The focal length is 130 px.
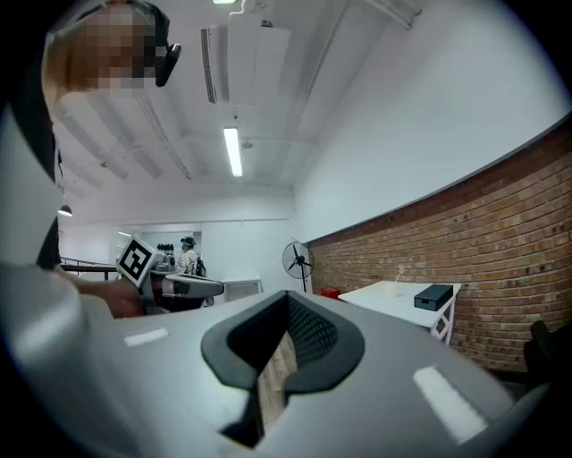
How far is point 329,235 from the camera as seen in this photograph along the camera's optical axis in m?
2.40

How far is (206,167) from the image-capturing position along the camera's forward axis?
116.16 inches

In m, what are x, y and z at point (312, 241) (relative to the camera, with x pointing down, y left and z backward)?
(0.346, -0.598, -3.138)

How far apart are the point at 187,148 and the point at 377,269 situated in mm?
3943

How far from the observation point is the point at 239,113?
1.75m

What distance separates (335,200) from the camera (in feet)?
6.22

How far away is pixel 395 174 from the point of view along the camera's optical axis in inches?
36.99

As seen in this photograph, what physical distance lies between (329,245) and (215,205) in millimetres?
2997

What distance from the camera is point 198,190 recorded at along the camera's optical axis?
333.4cm

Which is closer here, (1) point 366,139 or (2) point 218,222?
(1) point 366,139

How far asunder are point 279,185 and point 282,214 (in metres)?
0.86

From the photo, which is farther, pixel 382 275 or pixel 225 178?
pixel 225 178

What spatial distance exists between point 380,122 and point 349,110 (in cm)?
61.3

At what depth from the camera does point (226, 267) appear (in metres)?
3.07

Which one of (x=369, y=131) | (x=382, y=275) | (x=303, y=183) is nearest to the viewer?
(x=369, y=131)

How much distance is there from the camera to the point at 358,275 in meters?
1.65

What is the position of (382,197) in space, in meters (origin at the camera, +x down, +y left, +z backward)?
(-0.285, -0.908, -1.107)

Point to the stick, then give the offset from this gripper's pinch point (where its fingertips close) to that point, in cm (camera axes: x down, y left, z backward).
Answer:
(400, 272), offset (38.5, -111.1, -94.0)
